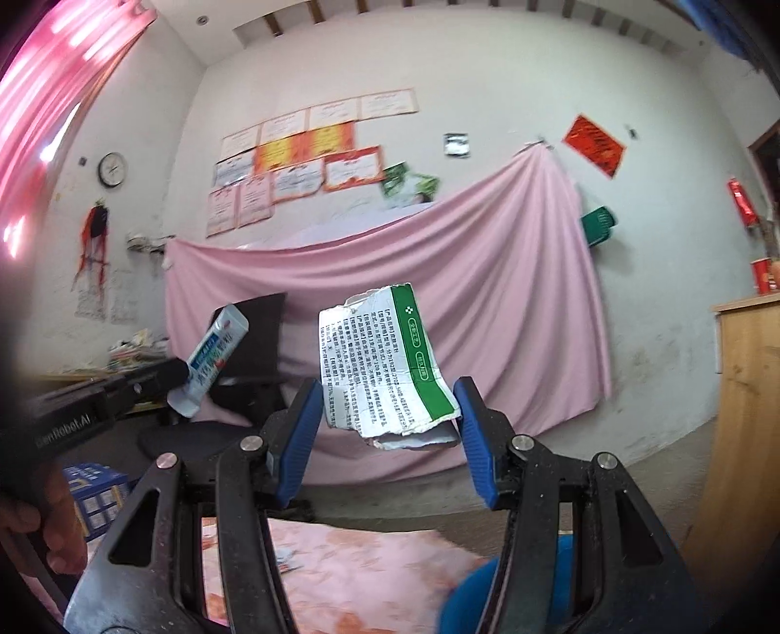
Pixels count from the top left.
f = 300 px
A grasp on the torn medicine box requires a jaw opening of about 5.0 centimeters.
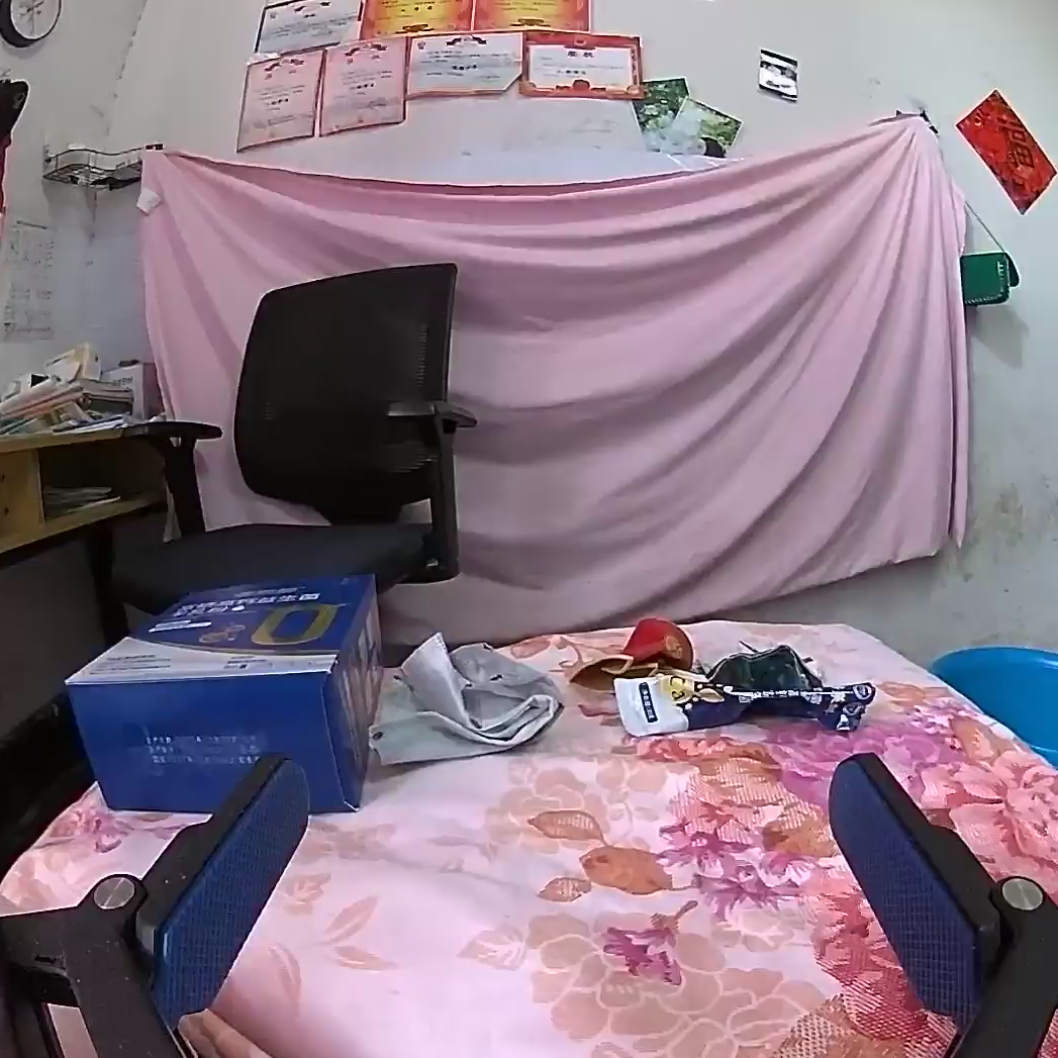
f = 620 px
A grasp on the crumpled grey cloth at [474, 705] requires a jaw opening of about 6.0 centimeters.
